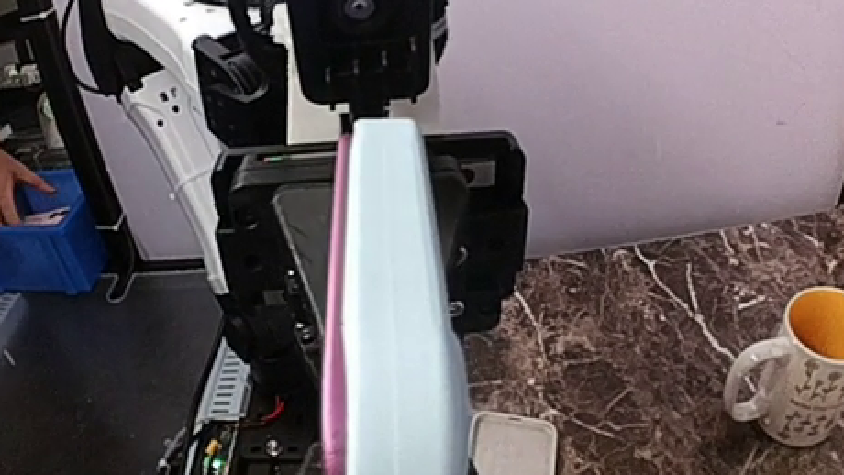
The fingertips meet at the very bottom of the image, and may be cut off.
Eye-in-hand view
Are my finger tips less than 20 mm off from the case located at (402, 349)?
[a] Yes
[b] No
[b] No
